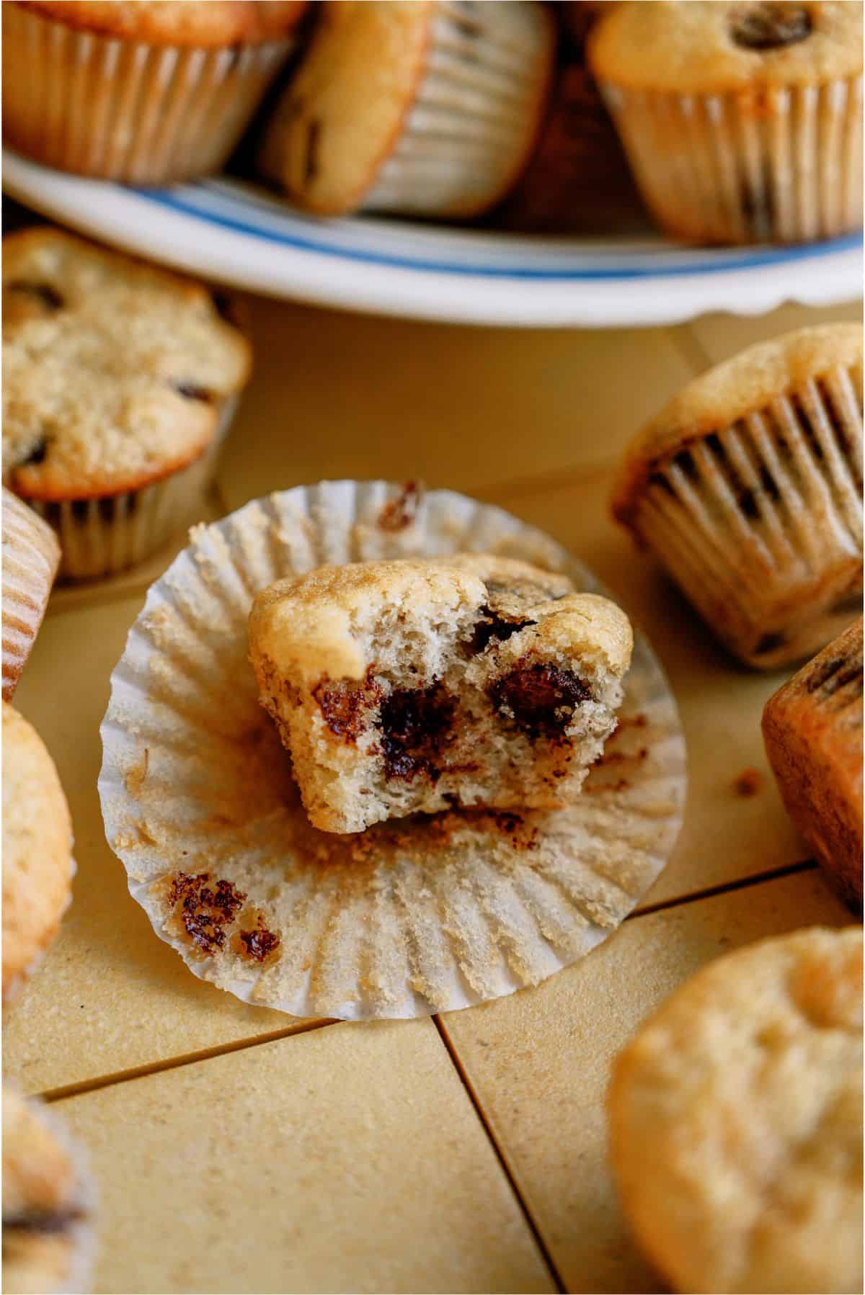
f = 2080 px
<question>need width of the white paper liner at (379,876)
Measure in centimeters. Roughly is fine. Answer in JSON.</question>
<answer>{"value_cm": 7}</answer>
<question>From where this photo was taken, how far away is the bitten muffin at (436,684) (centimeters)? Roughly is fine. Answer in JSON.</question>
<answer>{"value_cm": 26}</answer>
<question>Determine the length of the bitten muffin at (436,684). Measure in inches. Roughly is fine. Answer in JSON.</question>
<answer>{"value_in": 2}</answer>
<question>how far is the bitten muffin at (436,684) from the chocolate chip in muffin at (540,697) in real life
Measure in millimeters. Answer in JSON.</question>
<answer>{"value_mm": 13}</answer>
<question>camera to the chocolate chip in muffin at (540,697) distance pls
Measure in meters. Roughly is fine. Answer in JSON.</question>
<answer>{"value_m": 0.26}</answer>
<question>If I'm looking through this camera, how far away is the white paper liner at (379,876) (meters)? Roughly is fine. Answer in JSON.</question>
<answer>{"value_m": 0.26}</answer>
